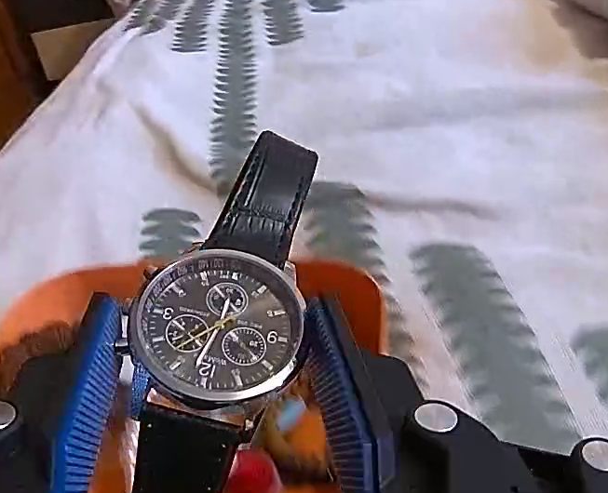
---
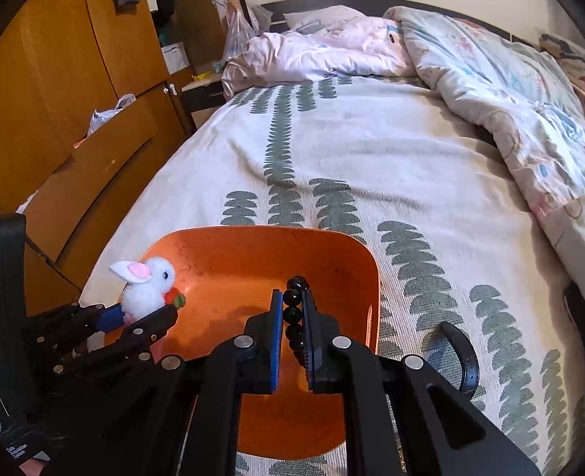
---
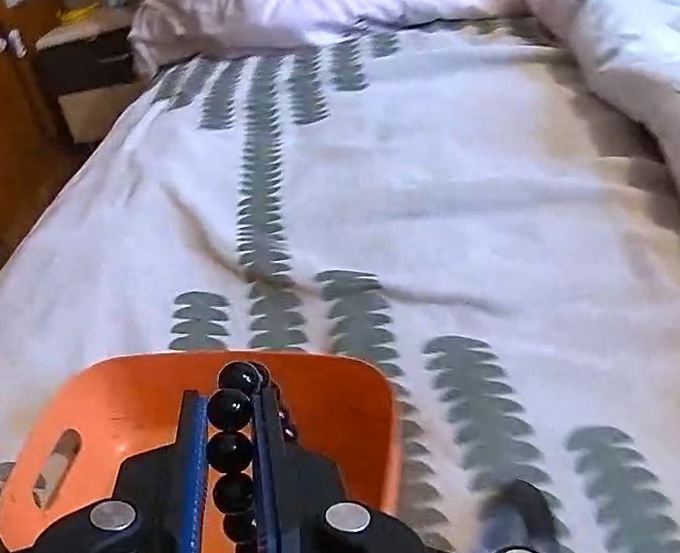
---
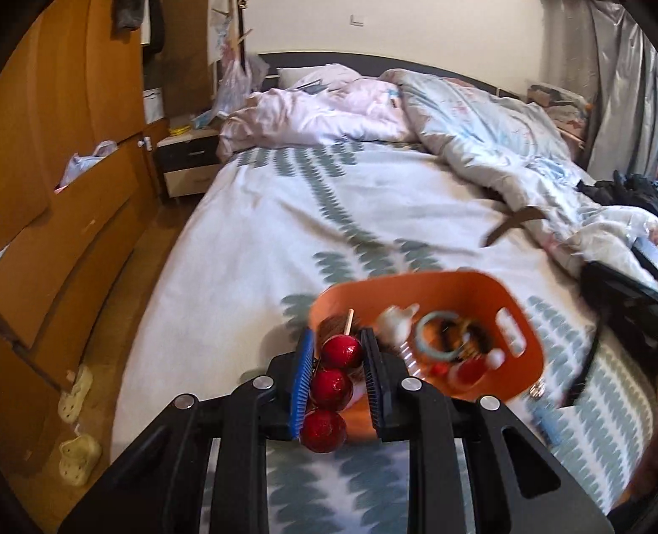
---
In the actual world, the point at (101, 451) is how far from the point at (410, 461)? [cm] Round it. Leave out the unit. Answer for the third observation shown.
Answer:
20
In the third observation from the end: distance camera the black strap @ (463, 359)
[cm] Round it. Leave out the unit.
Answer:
11
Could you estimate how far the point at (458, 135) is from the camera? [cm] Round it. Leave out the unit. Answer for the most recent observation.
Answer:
77
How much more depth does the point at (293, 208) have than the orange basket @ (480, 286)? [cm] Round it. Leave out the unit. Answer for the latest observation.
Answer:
21
